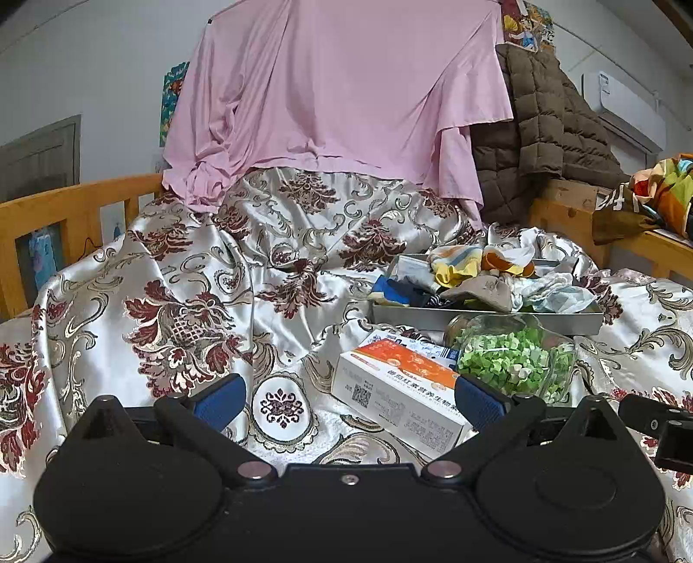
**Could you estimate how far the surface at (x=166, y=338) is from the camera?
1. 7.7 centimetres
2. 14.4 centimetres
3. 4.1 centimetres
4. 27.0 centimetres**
4.

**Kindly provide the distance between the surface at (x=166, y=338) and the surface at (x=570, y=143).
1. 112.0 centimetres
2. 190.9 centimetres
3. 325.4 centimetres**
1.

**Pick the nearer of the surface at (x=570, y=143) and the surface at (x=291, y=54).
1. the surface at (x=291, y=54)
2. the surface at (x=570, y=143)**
2.

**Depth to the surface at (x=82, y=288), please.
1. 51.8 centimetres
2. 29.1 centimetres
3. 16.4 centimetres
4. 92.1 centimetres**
2.

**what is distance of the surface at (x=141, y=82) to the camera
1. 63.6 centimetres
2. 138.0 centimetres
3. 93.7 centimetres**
3.

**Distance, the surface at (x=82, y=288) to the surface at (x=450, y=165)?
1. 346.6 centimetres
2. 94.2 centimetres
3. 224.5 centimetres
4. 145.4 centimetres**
2.

